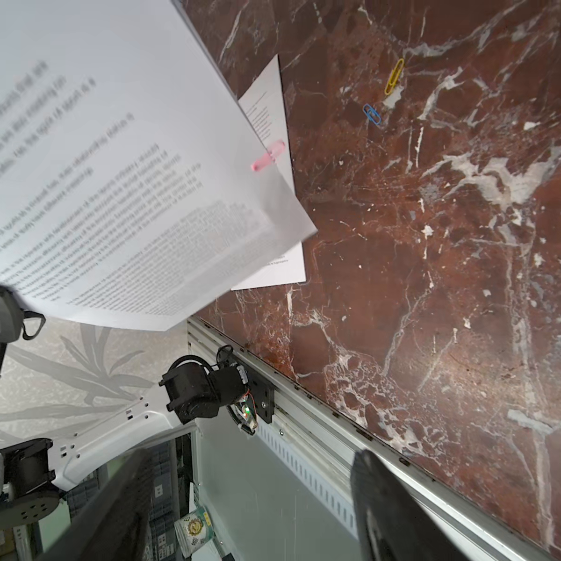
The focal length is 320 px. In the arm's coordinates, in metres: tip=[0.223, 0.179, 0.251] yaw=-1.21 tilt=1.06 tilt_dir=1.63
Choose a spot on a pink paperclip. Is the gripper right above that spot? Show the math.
Pink paperclip: at (258, 166)
Spot straight below the gripper: (560, 324)
Gap right in the image: about -0.078 m
Gap up in the image: about 0.091 m
Image right, in the arm's axes = (cos(yaw), sin(yaw)) = (cos(-1.21), sin(-1.21)) = (0.353, -0.936)
Image up, in the arm's axes = (-sin(yaw), cos(yaw)) = (0.936, 0.353)
Move = gap right * image right + gap up * image up = -0.078 * (0.353, -0.936) + 0.091 * (0.936, 0.353) = (0.058, 0.105) m
Target = tip + move = (0.223, 0.179) + (0.058, 0.105) = (0.281, 0.284) m
Length of the move = sqrt(0.058^2 + 0.105^2) = 0.120 m
Lined up (within 0.02 m)? 0.120 >= 0.02, so no
